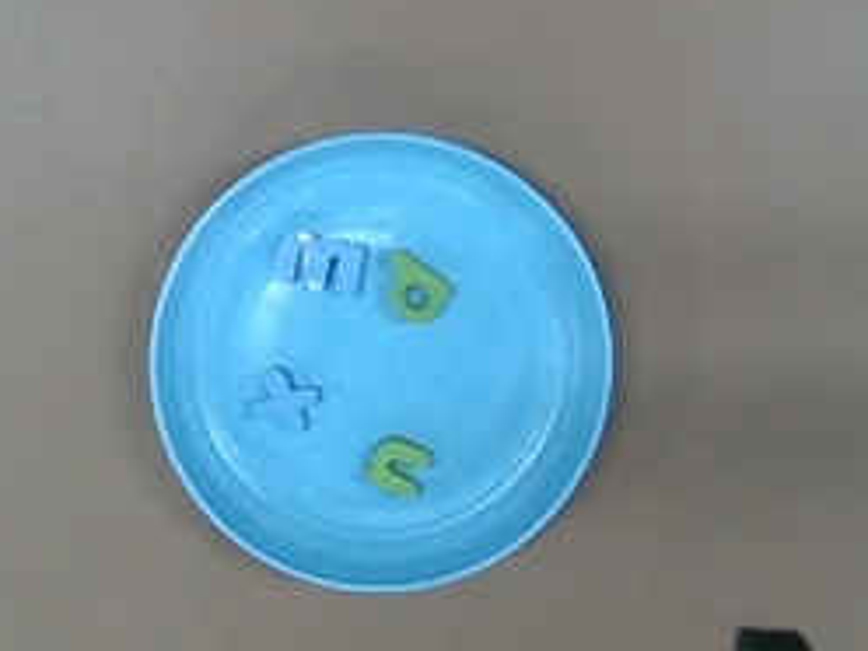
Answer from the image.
The blue plate at (379, 337) is approximately 19.8 centimeters in width.
